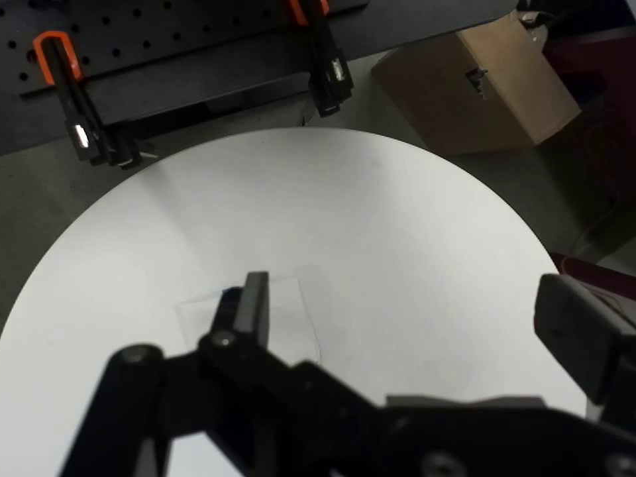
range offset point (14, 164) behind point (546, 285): 53.5 inches
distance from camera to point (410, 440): 3.1 inches
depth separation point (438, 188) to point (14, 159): 30.8 inches
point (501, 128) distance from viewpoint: 42.3 inches
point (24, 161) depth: 59.7 inches
